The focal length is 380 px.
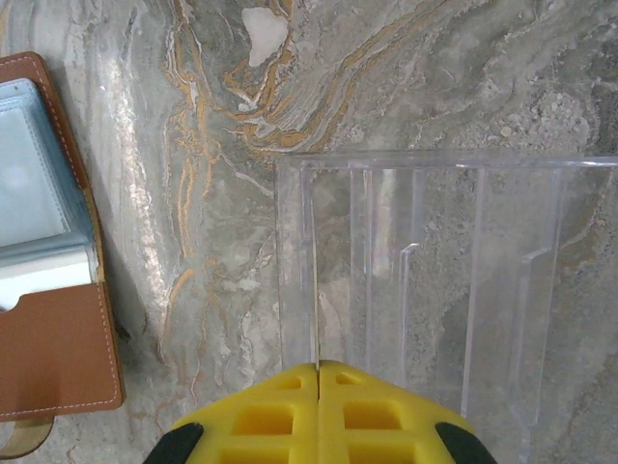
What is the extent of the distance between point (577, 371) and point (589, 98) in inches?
4.51

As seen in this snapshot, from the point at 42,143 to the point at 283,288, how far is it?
11.6 centimetres

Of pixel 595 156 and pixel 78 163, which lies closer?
pixel 595 156

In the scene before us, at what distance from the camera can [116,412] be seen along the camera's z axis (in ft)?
0.64

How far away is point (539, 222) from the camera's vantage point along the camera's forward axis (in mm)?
152

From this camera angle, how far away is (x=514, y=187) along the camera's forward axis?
0.15 metres

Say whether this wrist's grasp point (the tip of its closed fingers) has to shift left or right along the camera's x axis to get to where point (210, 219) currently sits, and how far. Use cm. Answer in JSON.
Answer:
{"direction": "left", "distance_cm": 4.5}

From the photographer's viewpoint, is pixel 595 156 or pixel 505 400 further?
pixel 505 400

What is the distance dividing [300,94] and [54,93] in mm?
105

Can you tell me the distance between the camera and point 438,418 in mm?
62

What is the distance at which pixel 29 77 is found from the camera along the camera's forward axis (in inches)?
6.13

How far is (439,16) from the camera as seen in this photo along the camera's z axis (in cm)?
14.0

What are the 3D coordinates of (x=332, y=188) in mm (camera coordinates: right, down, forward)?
(9, -19, 158)

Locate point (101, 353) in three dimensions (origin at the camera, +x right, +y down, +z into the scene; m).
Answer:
(-0.094, 0.055, 0.169)

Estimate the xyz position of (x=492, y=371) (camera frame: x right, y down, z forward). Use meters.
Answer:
(0.082, 0.062, 0.168)

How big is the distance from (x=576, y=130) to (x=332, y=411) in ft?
0.47

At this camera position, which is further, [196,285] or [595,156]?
[196,285]

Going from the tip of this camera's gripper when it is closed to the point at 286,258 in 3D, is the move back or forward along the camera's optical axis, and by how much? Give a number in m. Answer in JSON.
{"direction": "forward", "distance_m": 0.074}

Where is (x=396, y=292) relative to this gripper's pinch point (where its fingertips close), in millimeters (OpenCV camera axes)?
(37, -9, 71)

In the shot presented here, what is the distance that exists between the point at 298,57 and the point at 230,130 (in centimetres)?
4.0

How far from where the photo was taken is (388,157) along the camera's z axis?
0.501 ft

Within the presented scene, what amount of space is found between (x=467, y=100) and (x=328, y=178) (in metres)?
0.06

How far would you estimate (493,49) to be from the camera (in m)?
0.14

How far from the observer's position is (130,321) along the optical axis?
183 millimetres

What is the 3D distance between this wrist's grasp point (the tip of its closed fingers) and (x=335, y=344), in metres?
0.08
